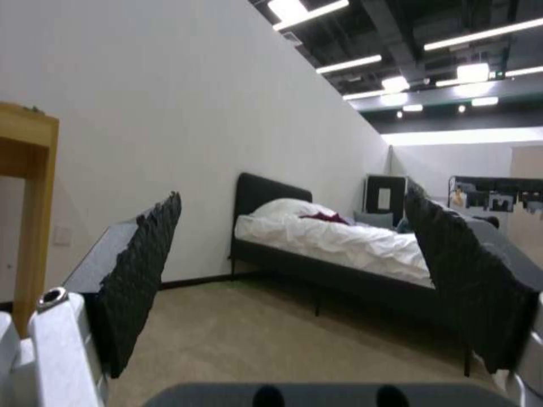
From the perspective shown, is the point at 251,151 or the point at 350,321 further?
the point at 251,151

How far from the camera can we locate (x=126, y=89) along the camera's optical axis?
6.162ft

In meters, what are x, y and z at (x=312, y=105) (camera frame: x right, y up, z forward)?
(0.562, 1.005, 3.788)

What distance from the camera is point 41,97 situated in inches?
60.31

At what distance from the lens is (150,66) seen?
2.01m

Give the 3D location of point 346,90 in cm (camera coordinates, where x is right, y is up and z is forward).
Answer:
(226.3, 255.6, 831.8)

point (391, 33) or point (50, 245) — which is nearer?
point (50, 245)

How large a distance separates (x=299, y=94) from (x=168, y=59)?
183.4 centimetres

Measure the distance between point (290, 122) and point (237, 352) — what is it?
2.40 meters

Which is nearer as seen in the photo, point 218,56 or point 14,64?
point 14,64

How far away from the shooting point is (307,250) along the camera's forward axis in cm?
217.7

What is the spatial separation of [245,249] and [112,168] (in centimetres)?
123.7

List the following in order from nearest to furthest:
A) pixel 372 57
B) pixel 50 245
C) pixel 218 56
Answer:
pixel 50 245, pixel 218 56, pixel 372 57

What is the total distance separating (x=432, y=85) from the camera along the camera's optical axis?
23.803 feet

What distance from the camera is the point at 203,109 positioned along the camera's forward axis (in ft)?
7.81

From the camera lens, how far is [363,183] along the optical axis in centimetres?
535.3

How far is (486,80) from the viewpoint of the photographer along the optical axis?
6621 millimetres

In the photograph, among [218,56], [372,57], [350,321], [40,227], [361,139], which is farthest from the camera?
[372,57]

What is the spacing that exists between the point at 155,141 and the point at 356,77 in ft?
22.80

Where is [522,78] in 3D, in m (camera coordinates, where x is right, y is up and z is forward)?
(5.713, 2.135, 6.245)

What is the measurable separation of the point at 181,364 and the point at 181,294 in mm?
931

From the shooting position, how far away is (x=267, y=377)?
1252mm

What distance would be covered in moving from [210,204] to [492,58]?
7297 mm
